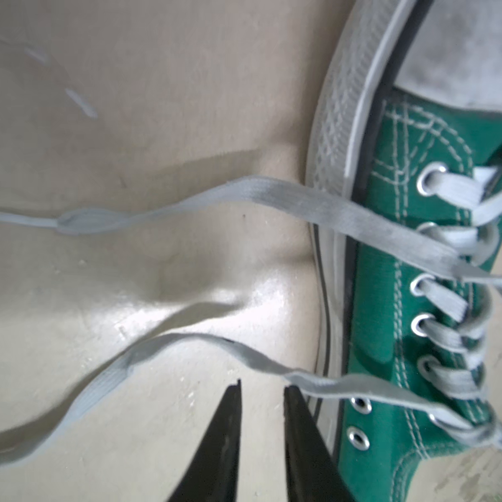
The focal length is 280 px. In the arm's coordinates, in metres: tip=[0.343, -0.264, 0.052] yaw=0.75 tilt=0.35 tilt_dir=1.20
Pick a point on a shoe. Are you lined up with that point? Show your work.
Shoe: pixel (436, 117)
Spot straight below the gripper: (235, 336)
Gap right in the image ≈ 0.047 m
Gap up in the image ≈ 0.084 m
Image right, in the arm's axes = (cos(yaw), sin(yaw)) = (cos(0.75), sin(0.75)) = (0.732, 0.682)
Image up, in the arm's axes = (-sin(yaw), cos(yaw)) = (-0.682, 0.732)
Move = gap right * image right + gap up * image up = 0.047 * (0.732, 0.682) + 0.084 * (-0.682, 0.732) = (-0.023, 0.094) m
New position = tip + move = (0.343, -0.264) + (-0.023, 0.094) = (0.320, -0.170) m
Length of the move = sqrt((-0.023)^2 + 0.094^2) = 0.097 m
Lined up (within 0.02 m)? 0.097 >= 0.02, so no
